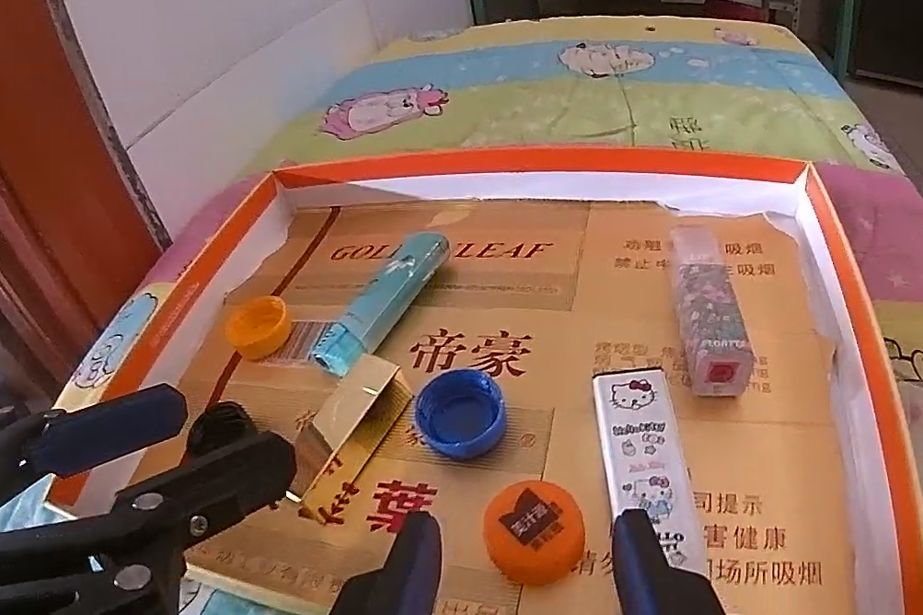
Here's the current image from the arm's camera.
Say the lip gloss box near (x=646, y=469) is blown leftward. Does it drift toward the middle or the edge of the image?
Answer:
The middle
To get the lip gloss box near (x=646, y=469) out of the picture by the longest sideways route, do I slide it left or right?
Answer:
Left
